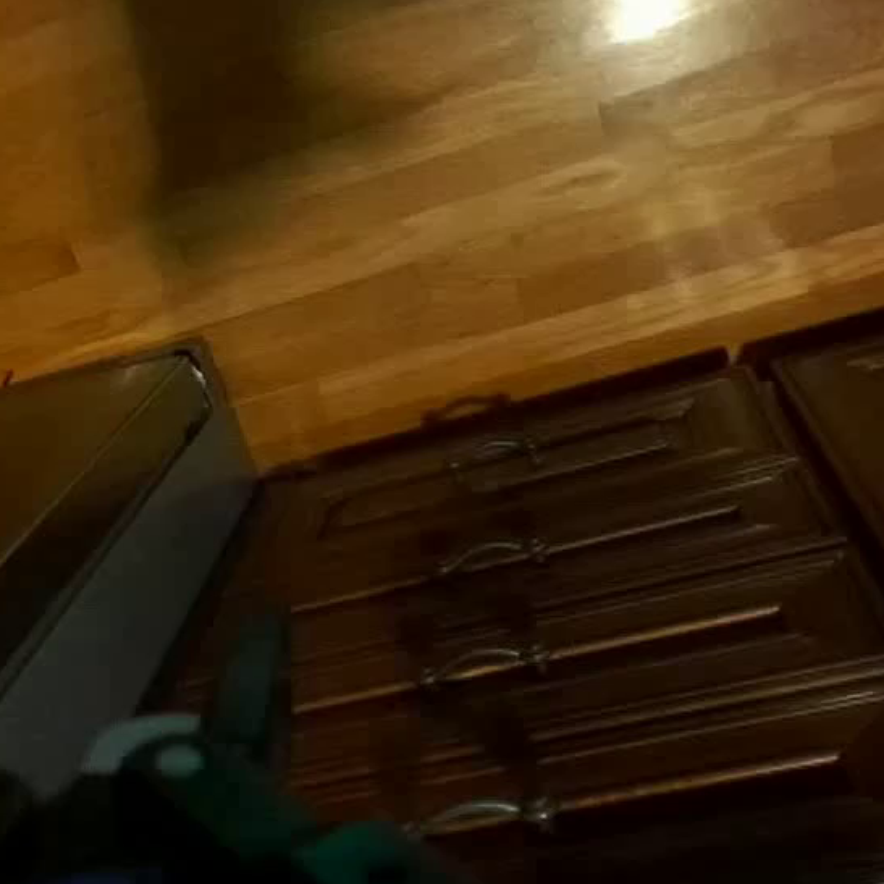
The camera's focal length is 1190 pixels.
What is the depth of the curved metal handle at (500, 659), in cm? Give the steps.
True size ≈ 9.2 cm
Endpoints: (420, 673), (548, 652)
Apparent size = √((548 − 420)² + (673 − 652)²) = 130 px
Distance = focal length × true size / apparent size = 1190 × 9.2 / 130 = 84.2 cm
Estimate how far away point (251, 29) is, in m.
1.230
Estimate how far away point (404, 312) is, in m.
1.340
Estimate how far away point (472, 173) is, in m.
1.267
